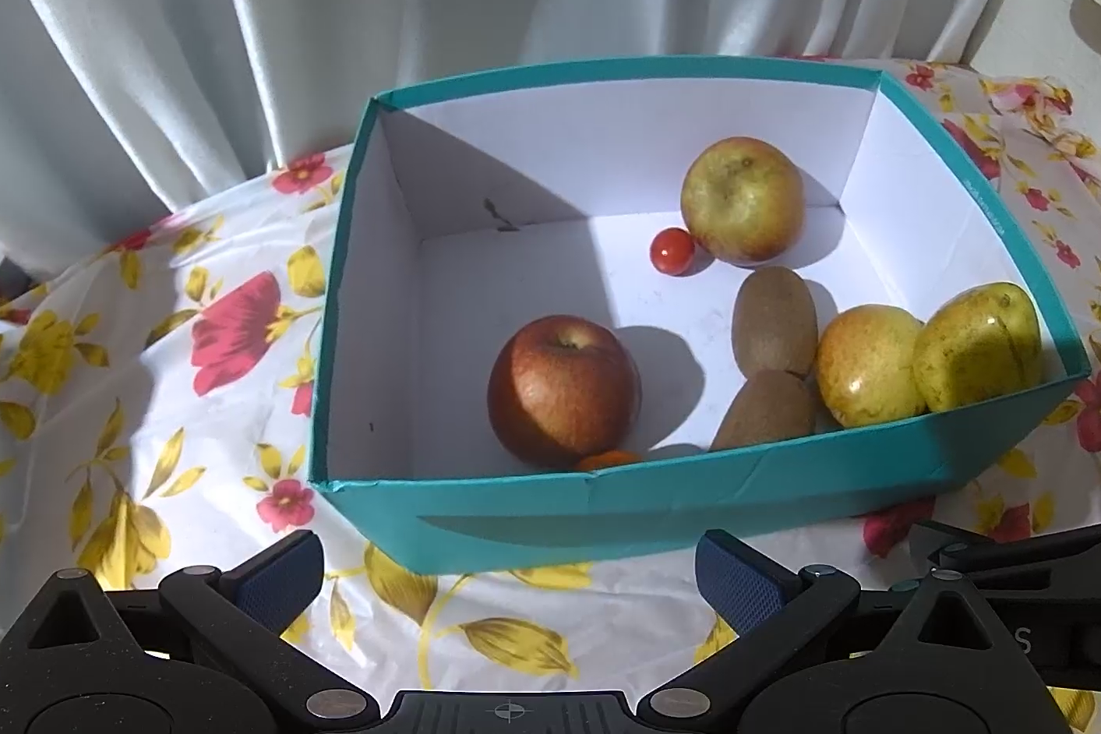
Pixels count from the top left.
Is the red apple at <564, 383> narrow enough for gripper fingers that max out at 3.3in? Return a boolean.
Answer:
True
With the camera as the reference point, is the yellow fruit at <979, 348> farther or closer than the flowered cloth at <118, 422>?
Answer:
Closer
With respect to the yellow fruit at <979, 348>, does the teal box at <507, 197> appear down or up in the frame?
Answer:
Up
To get to the teal box at <507, 197> in this view, which way must the yellow fruit at <979, 348> slide, left or right?
Answer:
Left
Pretend the robot grabs the flowered cloth at <118, 422> and brings it to the teal box at <507, 197>. Does the gripper carry it left or right in the frame?
Answer:
Right
Please state how far the flowered cloth at <118, 422> has to travel left/right, up/down and forward/back, in directions relative to the camera, to get to the red apple at <564, 383>.
Answer:
Right: 10.5in, up: 0.9in, back: 3.4in
